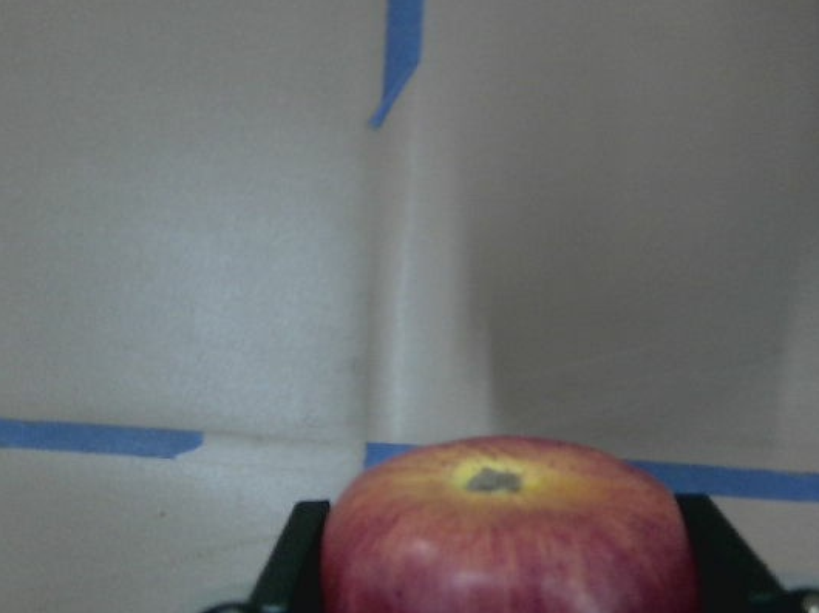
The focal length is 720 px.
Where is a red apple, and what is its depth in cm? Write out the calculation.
Location: (484, 536)
Opposite edges: (323, 537), (686, 537)
Size in the image = 686 − 323 = 363 px
Actual size ≈ 6.9 cm
Depth = focal length × actual size / size in the image = 720 × 6.9 / 363 = 13.7 cm
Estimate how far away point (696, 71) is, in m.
0.191
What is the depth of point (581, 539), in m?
0.129
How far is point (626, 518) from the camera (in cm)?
13.5
